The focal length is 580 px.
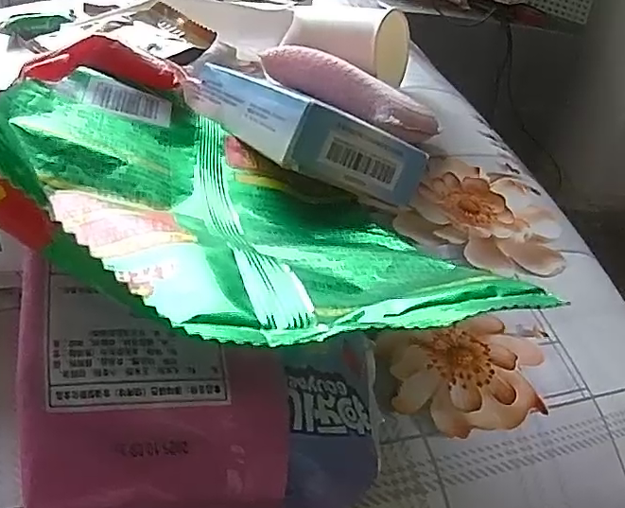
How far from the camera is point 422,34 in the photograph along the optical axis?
99.1 centimetres

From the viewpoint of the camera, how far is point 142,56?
0.889 ft

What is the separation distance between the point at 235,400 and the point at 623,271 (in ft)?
4.209

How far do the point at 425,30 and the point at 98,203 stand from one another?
0.935 m

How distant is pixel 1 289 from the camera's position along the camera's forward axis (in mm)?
238

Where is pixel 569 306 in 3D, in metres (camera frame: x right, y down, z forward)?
(0.145, 0.021, 0.304)

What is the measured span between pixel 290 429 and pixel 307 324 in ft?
0.225

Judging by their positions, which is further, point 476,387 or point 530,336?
point 530,336

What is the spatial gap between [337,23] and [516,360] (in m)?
0.275

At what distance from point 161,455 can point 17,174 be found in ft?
0.307

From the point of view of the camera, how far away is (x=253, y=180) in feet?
0.825

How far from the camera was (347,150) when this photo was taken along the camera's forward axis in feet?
0.825

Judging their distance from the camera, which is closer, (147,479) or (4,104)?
(147,479)

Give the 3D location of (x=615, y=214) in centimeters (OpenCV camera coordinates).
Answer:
(80.6, -15.2, 140.5)

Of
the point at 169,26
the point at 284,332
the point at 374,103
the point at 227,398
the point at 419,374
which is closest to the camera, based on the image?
the point at 284,332

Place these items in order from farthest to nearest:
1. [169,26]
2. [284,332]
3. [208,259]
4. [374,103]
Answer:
1. [169,26]
2. [374,103]
3. [208,259]
4. [284,332]

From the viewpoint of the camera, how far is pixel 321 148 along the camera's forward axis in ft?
0.803

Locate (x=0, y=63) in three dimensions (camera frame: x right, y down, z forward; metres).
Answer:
(-0.251, -0.180, 0.433)

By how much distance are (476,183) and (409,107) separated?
6.9cm

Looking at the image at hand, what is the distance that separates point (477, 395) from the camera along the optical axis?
0.794ft

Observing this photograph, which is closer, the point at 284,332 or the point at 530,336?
the point at 284,332

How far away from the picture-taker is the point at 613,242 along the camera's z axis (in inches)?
51.04

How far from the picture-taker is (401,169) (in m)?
0.269
